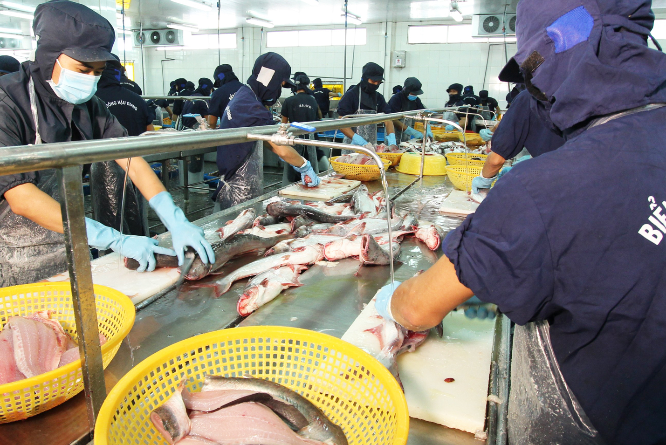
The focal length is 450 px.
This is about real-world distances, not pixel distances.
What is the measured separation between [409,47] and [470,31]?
217cm

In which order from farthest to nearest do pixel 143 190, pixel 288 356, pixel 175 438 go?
pixel 143 190
pixel 288 356
pixel 175 438

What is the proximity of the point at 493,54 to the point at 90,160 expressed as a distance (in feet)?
57.6

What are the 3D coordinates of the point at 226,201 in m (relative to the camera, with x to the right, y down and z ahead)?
(-1.17, -0.23, 4.91)

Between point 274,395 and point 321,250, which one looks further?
point 321,250

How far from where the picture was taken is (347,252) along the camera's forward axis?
2.76m

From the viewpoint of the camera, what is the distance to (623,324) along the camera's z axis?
3.90 feet

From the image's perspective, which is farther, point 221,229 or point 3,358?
point 221,229

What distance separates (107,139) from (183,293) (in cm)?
124

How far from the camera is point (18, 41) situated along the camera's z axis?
19157 millimetres

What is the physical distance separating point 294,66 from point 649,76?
1889cm

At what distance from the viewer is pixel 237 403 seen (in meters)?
1.20

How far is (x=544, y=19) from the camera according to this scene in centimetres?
134

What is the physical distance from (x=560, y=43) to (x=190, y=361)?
1405 mm

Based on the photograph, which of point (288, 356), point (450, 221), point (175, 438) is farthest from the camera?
point (450, 221)

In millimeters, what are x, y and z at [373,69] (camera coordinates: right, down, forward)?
(690, -2663, 7940)

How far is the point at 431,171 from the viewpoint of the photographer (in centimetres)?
572

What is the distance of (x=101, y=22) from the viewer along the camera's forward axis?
7.92 feet

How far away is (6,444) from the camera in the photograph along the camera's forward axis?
1184mm

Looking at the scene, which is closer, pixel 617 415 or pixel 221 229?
pixel 617 415

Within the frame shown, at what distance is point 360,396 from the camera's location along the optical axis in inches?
51.8

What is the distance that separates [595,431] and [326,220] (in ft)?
7.55

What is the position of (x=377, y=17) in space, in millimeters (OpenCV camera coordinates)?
(1582, -7384, 16458)
